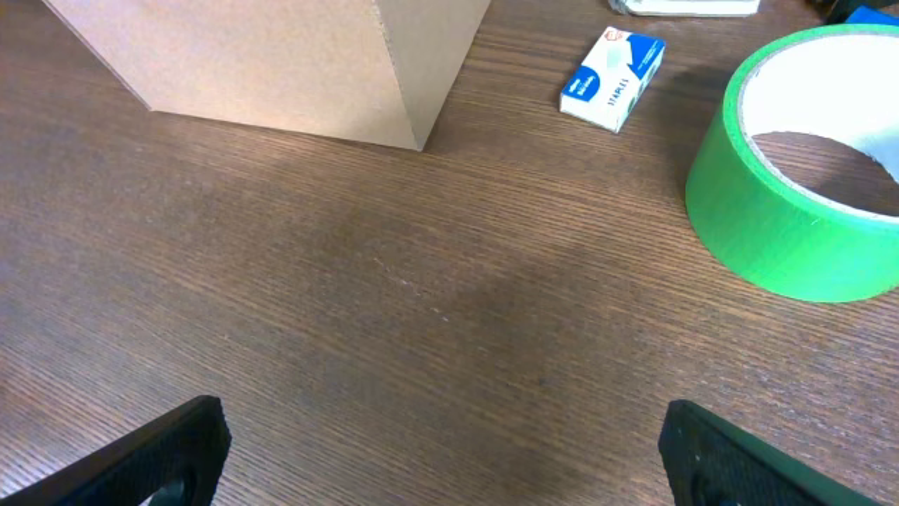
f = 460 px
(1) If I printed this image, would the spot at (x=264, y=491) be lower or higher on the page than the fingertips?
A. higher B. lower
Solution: B.
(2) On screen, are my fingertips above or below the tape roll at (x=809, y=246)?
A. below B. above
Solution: A.
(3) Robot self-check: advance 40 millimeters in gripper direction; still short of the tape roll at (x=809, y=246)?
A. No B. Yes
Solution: B.
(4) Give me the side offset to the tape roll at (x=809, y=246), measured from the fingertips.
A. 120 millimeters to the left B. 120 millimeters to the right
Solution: B.
